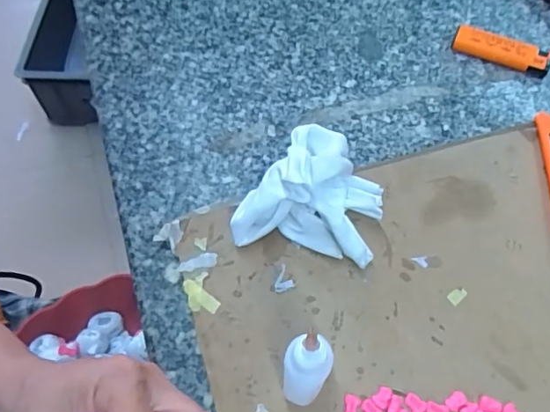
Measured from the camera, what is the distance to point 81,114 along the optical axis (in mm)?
1214

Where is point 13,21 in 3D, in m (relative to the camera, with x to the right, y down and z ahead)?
(-0.847, -0.601, 1.761)

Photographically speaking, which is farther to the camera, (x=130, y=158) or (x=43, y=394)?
(x=130, y=158)

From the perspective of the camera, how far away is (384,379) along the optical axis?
29.5cm

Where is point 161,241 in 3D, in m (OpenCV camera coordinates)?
(-0.074, 0.023, 0.350)

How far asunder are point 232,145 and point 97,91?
119mm

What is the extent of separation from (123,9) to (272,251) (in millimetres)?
272

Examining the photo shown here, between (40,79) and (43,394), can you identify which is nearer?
(43,394)

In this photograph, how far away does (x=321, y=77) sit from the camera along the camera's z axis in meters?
0.422

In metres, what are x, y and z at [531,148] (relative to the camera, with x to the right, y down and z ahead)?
(0.188, -0.042, 0.366)

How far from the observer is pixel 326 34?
44.6 cm

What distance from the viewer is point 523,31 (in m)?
0.446

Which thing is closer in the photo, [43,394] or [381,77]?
[43,394]

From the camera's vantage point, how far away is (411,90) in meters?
0.414

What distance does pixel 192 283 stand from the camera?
1.069 feet

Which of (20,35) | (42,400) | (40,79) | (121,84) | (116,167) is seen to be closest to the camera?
(42,400)

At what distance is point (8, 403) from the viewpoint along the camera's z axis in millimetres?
254

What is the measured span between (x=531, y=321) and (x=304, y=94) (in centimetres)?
23.3

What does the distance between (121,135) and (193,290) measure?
0.143 m

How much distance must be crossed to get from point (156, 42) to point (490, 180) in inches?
11.43

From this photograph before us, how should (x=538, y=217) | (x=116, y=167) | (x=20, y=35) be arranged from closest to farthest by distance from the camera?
(x=538, y=217) < (x=116, y=167) < (x=20, y=35)

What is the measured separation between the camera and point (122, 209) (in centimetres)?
36.6

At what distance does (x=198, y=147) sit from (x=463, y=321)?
0.725ft
